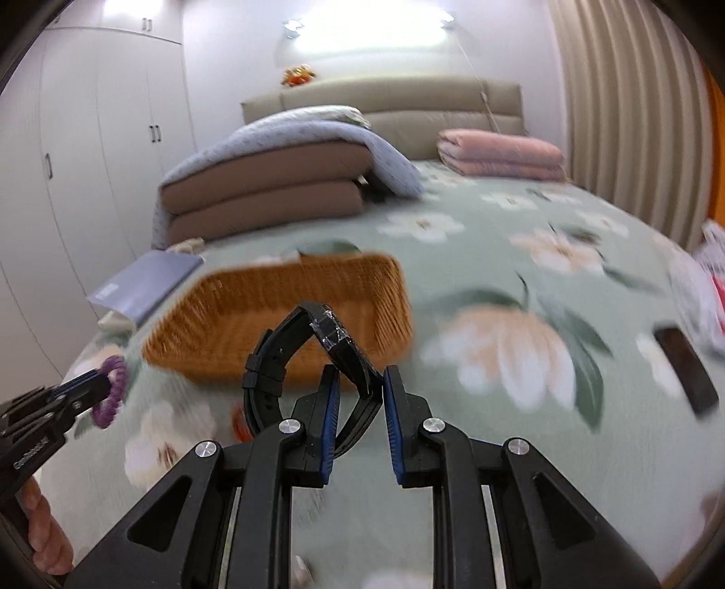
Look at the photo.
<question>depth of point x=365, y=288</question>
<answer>35.2 centimetres from the camera.</answer>
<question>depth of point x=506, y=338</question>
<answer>27.9 centimetres from the camera.</answer>
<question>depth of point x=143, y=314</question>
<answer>39.7 centimetres from the camera.</answer>
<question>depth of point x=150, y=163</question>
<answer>114.9 centimetres from the camera.</answer>
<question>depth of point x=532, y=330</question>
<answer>28.2 centimetres from the camera.</answer>
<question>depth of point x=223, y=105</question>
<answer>144.3 centimetres from the camera.</answer>
